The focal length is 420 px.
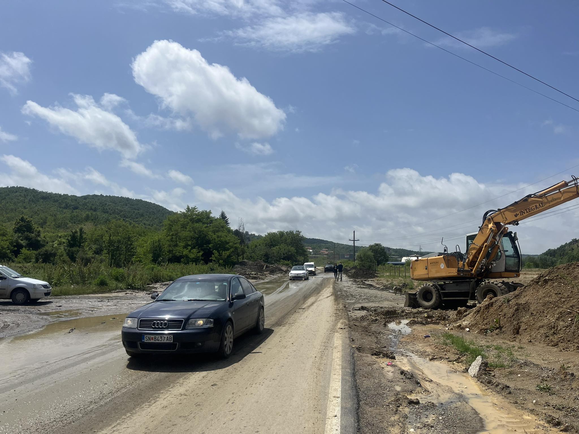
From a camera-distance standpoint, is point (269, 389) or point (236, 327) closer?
point (269, 389)

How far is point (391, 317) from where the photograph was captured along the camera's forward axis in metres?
15.1

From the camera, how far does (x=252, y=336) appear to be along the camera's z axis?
10297mm

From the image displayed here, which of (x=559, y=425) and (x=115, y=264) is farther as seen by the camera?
(x=115, y=264)

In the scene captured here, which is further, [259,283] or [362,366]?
[259,283]

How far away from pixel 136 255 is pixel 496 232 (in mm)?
47802

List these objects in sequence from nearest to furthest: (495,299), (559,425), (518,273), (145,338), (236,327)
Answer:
1. (559,425)
2. (145,338)
3. (236,327)
4. (495,299)
5. (518,273)

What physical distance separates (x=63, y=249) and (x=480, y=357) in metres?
76.7

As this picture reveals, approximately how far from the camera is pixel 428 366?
777 centimetres

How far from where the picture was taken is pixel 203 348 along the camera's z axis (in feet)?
23.7

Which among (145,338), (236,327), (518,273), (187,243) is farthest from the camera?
(187,243)

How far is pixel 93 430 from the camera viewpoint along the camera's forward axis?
14.3 ft

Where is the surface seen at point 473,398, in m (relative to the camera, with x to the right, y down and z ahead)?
(2.52, 2.48, 5.77)

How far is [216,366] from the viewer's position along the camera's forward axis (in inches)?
285

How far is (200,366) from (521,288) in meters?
8.98

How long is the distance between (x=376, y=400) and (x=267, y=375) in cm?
189

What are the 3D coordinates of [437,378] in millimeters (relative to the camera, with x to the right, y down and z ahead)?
(2429, 2647, 6914)

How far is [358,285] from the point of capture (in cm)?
3694

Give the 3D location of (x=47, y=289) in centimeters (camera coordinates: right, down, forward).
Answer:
(-1018, 304, 1778)

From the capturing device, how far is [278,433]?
433 centimetres

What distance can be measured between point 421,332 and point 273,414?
7755 millimetres

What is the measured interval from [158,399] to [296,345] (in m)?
4.19

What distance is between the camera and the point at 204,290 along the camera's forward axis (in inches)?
351
